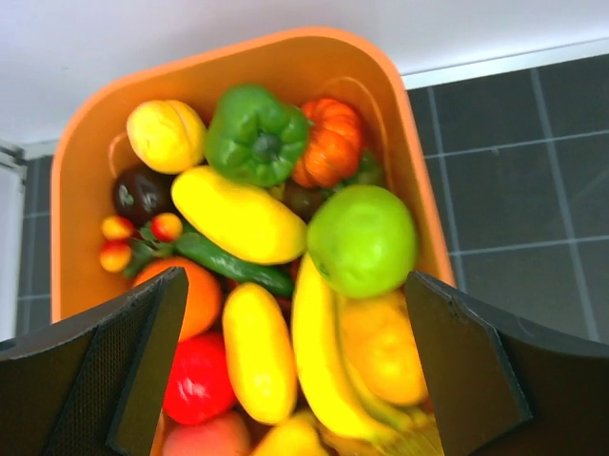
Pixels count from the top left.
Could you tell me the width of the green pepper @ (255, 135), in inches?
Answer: About 2.8 inches.
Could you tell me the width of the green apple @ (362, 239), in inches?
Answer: About 2.9 inches.
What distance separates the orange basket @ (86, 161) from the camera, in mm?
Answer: That's 304 millimeters.
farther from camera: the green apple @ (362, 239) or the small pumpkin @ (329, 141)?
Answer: the small pumpkin
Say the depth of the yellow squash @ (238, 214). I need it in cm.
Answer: I'd say 28.8 centimeters.
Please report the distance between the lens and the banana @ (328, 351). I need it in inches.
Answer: 11.6 inches.
